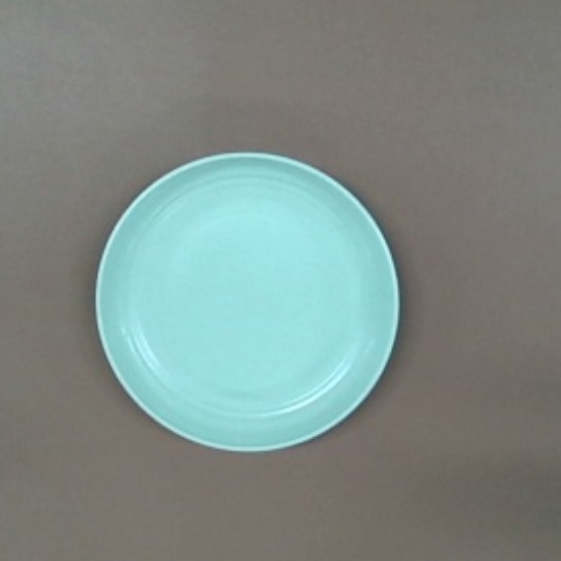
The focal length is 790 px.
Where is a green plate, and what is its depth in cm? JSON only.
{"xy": [247, 290], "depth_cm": 53.7}
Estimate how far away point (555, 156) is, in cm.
51.7
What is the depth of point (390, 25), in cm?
50.9
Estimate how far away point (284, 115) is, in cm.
52.1
